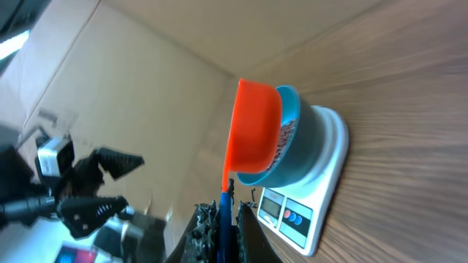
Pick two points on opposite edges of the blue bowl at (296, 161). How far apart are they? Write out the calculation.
Real span ≈ 12.9 cm
Edges: (267, 187), (306, 103)
Span in the image = sqrt((306 - 267)^2 + (187 - 103)^2) = 93 px
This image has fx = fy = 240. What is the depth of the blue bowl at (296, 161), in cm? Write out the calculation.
Distance = focal length * real span / span in the image = 240 * 12.9 / 93 = 33.3 cm
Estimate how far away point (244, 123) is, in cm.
12.8
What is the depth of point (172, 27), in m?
0.928
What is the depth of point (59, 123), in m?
0.974
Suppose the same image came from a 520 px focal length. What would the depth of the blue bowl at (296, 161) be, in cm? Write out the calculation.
Distance = focal length * real span / span in the image = 520 * 12.9 / 93 = 72.1 cm
